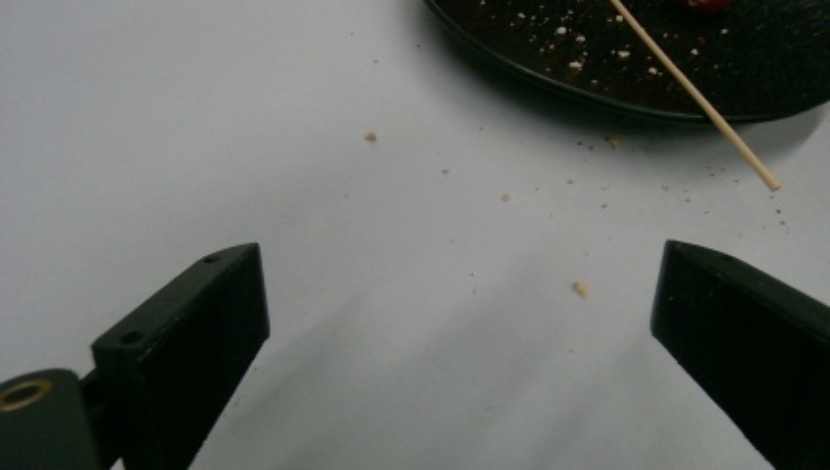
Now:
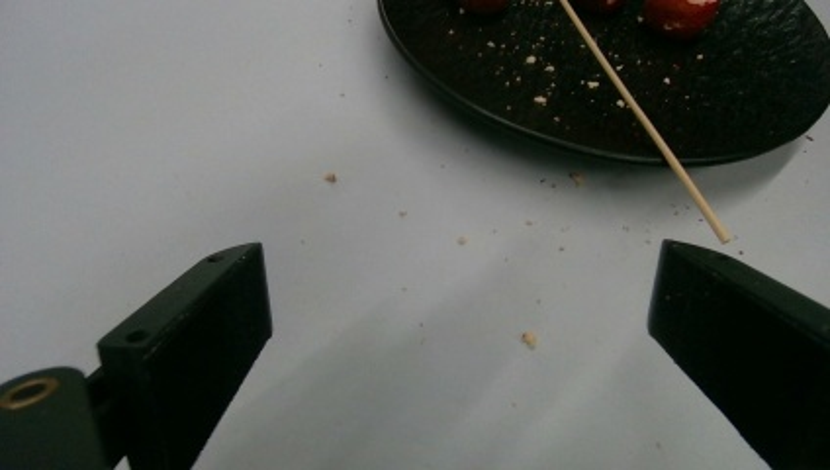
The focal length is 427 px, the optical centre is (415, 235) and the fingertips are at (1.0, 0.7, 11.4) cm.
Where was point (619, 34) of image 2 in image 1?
[643, 10]
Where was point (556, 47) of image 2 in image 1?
[585, 20]
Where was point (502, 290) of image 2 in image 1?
[549, 243]
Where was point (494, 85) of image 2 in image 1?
[529, 50]
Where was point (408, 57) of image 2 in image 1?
[445, 19]
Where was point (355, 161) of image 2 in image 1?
[393, 123]
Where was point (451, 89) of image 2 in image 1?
[490, 48]
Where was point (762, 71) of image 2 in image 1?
[787, 43]
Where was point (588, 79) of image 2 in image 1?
[619, 49]
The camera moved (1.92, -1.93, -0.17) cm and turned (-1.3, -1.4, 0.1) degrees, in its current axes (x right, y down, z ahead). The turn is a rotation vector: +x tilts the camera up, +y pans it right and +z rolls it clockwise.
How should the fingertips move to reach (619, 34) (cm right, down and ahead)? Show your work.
In image 1: (643, 10)
Lens distortion: small
With the camera's turn undone = (643, 10) rotated by (1.3, 1.4, -0.1) degrees = (659, -6)
Disparity in x = 659 - 619 = 40 px
Pixels from centre = 659 - 415 = 244 px
Depth = (focal length * move right - pixels from centre * move ahead) / disparity = (427 * 1.92 - 244 * (-0.17)) / 40 = (819.84 - (-41.48)) / 40 = 861.32 / 40 = 21.5 cm
Right of the camera ≈ 10.4 cm
Down from the camera ≈ -10.3 cm
Offset = (right, down, depth) - fingertips = (10.4, -10.3, 21.5) - (1.0, 0.7, 11.4) = (9.4, -11.0, 10.1) cm
Is that point where the fingertips would close? no
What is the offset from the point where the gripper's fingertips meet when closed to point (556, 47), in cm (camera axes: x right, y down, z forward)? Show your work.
In image 1: (585, 20)
Lens distortion: small
With the camera's turn undone = (585, 20) rotated by (1.3, 1.4, -0.1) degrees = (599, 5)
Disparity in x = 599 - 556 = 43 px
Pixels from centre = 599 - 415 = 184 px
Depth = (focal length * move right - pixels from centre * move ahead) / disparity = (427 * 1.92 - 184 * (-0.17)) / 43 = (819.84 - (-31.28)) / 43 = 851.12 / 43 = 19.8 cm
Right of the camera = (x - centre x) * depth / focal length = (556 - 415) * 19.8 / 427 = 6.5 cm
Down from the camera = (y - centre y) * depth / focal length = (47 - 235) * 19.8 / 427 = -8.7 cm
Offset = (right, down, depth) - fingertips = (6.5, -8.7, 19.8) - (1.0, 0.7, 11.4) = (5.5, -9.4, 8.4) cm
Is that point where the fingertips would close? no
